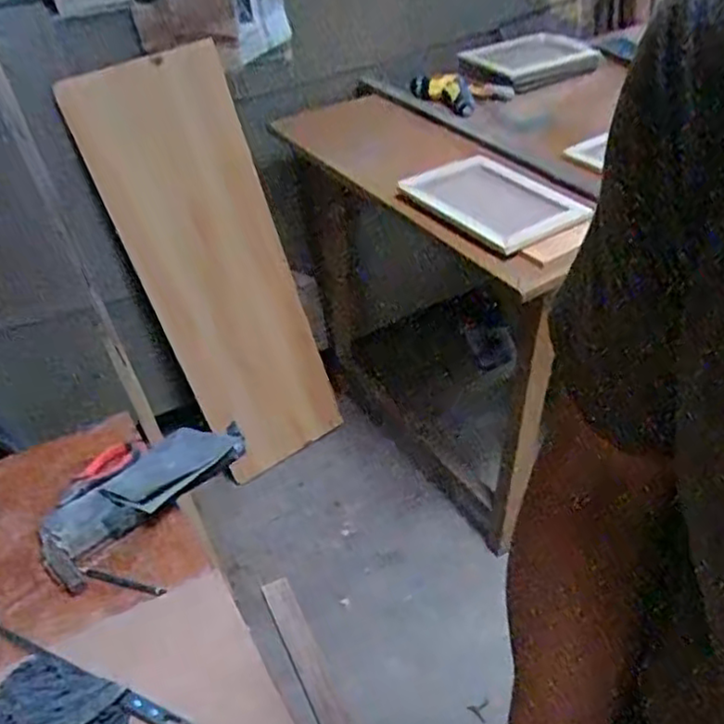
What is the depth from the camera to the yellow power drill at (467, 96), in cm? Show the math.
Edges: (415, 76), (510, 100)
Real size across the line of sight ~ 24.1 cm
Size in pixels = sqrt((510 - 415)**2 + (100 - 76)**2) = 98 px
Focal length ~ 680 px
Distance from the camera = focal length * real size / size in pixels = 680 * 24.1 / 98 = 167.2 cm
